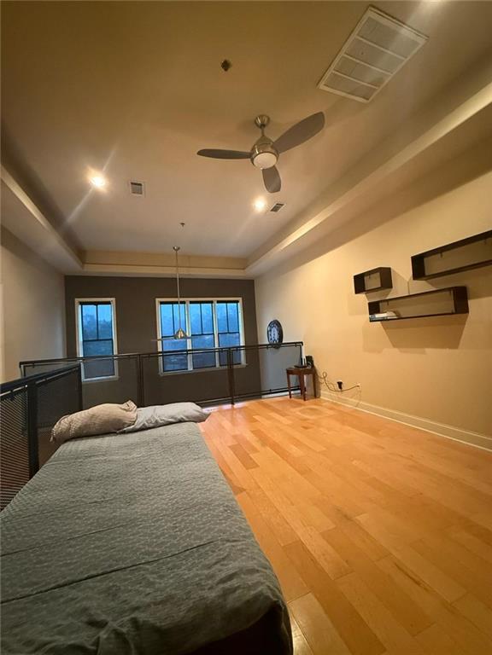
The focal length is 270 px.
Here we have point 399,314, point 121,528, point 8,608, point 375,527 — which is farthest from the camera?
point 399,314

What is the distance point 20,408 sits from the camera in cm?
138

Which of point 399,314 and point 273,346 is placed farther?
point 273,346

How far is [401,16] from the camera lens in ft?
5.67

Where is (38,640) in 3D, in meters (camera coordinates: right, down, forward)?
(-0.46, 0.69, 0.58)

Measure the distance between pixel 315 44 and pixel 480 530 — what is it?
3.25 meters

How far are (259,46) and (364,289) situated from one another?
273cm

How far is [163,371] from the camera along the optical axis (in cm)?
636

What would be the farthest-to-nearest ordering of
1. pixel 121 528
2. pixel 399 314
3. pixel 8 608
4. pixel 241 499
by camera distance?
pixel 399 314 → pixel 241 499 → pixel 121 528 → pixel 8 608

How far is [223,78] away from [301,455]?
10.7 feet

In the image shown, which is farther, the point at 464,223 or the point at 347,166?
the point at 347,166

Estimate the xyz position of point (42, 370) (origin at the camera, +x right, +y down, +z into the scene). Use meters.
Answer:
(-3.12, 0.66, 4.07)

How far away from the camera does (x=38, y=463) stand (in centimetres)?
157

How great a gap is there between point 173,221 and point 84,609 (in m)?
4.58

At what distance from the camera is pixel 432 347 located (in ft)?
9.48

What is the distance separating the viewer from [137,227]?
4547 millimetres

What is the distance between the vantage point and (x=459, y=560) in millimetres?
1322

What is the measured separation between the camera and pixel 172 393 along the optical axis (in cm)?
632

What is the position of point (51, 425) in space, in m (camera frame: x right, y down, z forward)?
(-1.42, 0.72, 1.94)

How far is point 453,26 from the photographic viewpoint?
1.82 m

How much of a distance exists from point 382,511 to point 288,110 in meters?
3.22

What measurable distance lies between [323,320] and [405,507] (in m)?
3.21

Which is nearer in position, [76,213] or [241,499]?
[241,499]
